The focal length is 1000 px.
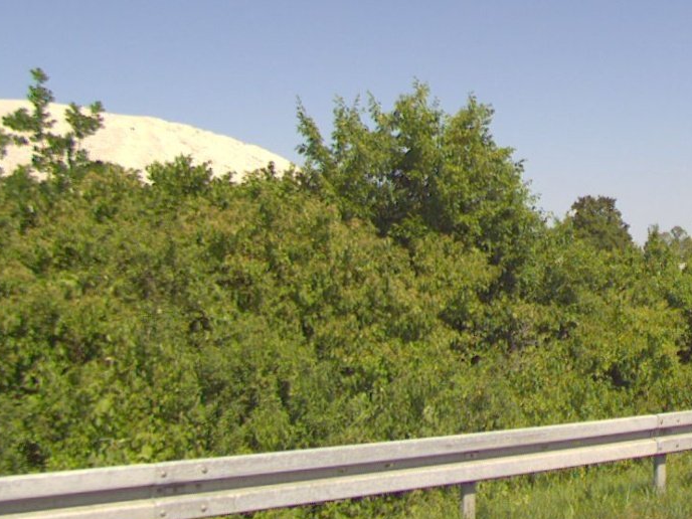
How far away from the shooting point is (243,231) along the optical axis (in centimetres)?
1172

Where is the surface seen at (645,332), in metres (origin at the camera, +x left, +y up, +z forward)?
(-4.02, -0.93, 12.96)

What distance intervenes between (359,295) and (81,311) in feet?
9.33

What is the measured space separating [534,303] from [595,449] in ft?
20.3

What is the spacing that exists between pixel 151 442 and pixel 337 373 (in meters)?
2.74

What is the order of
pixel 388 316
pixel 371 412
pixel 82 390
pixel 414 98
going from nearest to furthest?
pixel 82 390
pixel 371 412
pixel 388 316
pixel 414 98

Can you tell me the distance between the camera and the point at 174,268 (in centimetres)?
1011

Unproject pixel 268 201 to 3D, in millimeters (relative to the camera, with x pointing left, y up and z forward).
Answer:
(1003, 753, 13984)

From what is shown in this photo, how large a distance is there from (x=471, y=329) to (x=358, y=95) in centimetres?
337

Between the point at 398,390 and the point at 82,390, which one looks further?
the point at 398,390

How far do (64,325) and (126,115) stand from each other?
79.3ft

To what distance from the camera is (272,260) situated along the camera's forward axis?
12.3 metres

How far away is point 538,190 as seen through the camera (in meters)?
13.7

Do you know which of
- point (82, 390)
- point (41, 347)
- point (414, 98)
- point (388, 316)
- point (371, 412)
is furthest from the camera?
point (414, 98)

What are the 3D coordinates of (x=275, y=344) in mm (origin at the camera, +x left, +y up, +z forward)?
(682, -830, 10367)

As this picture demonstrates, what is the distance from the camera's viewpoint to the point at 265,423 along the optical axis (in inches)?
339

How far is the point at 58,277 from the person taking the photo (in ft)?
33.2

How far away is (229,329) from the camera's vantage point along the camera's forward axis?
9.85m

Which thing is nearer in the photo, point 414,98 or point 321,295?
point 321,295

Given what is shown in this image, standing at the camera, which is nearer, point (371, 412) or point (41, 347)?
point (41, 347)

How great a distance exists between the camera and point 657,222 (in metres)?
16.5

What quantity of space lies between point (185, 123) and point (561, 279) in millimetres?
22240

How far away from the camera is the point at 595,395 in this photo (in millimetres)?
12236
